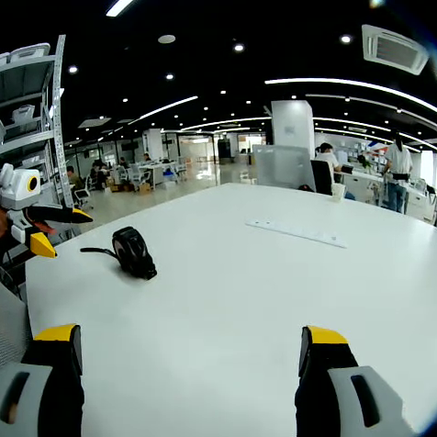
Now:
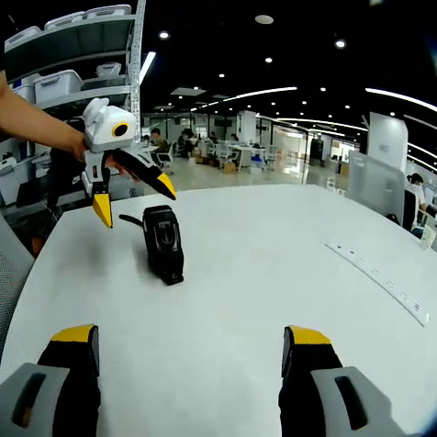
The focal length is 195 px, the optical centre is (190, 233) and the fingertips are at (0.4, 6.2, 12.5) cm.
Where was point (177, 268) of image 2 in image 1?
[151, 265]
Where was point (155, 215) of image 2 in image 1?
[125, 234]
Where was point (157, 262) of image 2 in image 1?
[135, 267]
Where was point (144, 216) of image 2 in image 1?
[114, 238]
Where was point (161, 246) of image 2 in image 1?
[136, 254]
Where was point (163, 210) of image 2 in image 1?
[130, 230]
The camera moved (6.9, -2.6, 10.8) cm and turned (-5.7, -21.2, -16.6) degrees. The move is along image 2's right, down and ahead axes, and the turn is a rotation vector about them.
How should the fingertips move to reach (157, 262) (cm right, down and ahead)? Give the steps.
In image 1: (135, 267)
Lens distortion: small
With the camera's turn undone = (135, 267) rotated by (5.7, 21.2, 16.6) degrees = (204, 240)
Shift in x = 204 - 157 = 47 px
Pixels from centre = 204 - 190 = 14 px
Depth = (focal length * move right - pixels from centre * move ahead) / shift = (195 * 6.9 - 14 * 10.8) / 47 = (1345.5 - 151.2) / 47 = 1194.3 / 47 = 25.4 cm
Right of the camera: about -4.5 cm
Down from the camera: about 3.9 cm
Offset = (right, down, depth) - fingertips = (-4.5, 3.9, 25.4) - (0.4, 6.2, 12.5) = (-4.9, -2.3, 12.9) cm
Is that point where the fingertips would close? no
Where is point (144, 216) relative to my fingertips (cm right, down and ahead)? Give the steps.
In image 1: (114, 238)
Lens distortion: small
With the camera's turn undone = (114, 238) rotated by (5.7, 21.2, 16.6) degrees = (193, 208)
Shift in x = 193 - 144 = 49 px
Pixels from centre = 193 - 190 = 3 px
Depth = (focal length * move right - pixels from centre * move ahead) / shift = (195 * 6.9 - 3 * 10.8) / 49 = (1345.5 - 32.4) / 49 = 1313.1 / 49 = 26.8 cm
Right of the camera: about -6.5 cm
Down from the camera: about -2.4 cm
Offset = (right, down, depth) - fingertips = (-6.5, -2.4, 26.8) - (0.4, 6.2, 12.5) = (-6.9, -8.6, 14.3) cm
Is that point where the fingertips would close? no
